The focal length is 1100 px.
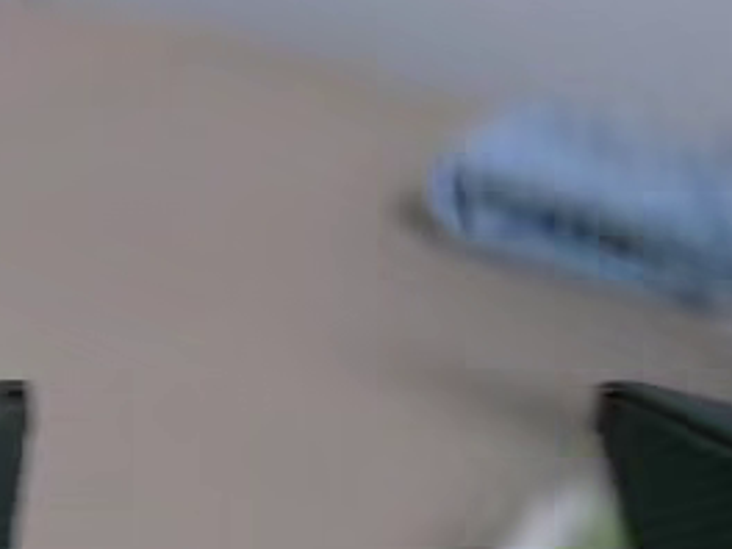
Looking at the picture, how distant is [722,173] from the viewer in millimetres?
479

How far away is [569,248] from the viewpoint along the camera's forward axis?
475mm

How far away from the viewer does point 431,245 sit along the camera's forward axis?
485 mm

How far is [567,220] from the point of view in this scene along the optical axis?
474 mm

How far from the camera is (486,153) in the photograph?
487mm
